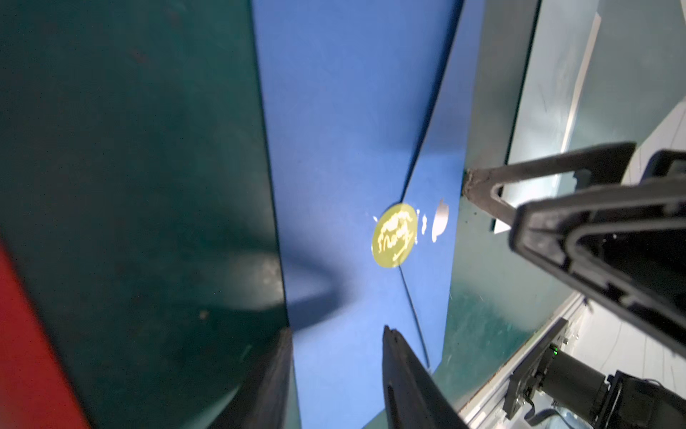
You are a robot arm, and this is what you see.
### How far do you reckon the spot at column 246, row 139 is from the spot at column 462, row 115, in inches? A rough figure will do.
4 inches.

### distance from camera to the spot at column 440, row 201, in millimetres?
132 millimetres.

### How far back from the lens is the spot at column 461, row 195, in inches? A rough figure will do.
6 inches.

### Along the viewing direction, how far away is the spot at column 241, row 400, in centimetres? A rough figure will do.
6 centimetres.

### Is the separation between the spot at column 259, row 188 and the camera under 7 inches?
Yes.

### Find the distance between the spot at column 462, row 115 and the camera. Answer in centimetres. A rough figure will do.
13 centimetres.

